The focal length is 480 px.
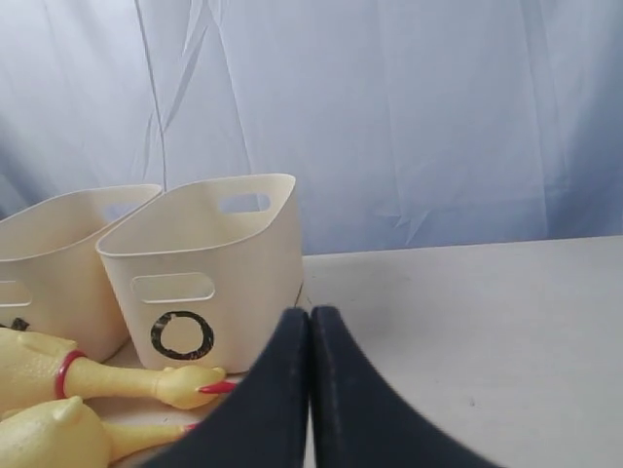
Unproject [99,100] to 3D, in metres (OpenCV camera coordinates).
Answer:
(-0.373, -0.200, 0.859)

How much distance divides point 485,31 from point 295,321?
2.260 ft

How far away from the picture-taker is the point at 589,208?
0.748 meters

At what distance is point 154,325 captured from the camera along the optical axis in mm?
470

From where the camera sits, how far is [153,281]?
46.8cm

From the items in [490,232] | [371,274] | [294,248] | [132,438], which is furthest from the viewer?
[490,232]

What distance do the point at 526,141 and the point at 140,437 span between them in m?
0.641

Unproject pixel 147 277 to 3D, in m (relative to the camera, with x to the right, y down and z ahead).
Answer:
(-0.151, 0.059, 0.447)

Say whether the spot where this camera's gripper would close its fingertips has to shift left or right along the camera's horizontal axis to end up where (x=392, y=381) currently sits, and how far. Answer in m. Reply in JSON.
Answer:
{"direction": "right", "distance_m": 0.078}

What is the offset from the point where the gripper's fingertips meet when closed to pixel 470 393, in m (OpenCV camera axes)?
(0.141, 0.125, 0.301)

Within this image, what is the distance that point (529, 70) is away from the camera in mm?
691

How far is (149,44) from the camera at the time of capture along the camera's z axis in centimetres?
79.7

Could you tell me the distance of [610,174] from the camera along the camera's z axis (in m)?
0.723

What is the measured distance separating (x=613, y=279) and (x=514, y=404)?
0.252 metres

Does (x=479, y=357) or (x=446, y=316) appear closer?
(x=479, y=357)

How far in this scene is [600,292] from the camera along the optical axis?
538 mm

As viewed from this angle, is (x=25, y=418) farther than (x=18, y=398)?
No

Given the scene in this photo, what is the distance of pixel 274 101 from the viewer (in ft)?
2.584

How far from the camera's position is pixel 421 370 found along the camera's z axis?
0.457m

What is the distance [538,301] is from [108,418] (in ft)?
1.508

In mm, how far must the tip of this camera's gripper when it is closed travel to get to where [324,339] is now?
25

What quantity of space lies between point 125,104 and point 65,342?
1.647 ft

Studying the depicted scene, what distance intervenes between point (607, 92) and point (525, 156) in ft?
0.445

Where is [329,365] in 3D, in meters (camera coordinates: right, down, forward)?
(0.004, 0.028, 0.088)

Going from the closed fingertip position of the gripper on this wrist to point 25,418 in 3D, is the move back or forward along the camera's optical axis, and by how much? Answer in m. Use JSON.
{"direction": "forward", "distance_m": 0.242}

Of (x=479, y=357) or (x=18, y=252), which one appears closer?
(x=479, y=357)

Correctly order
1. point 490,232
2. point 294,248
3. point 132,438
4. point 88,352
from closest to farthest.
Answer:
point 132,438 → point 88,352 → point 294,248 → point 490,232
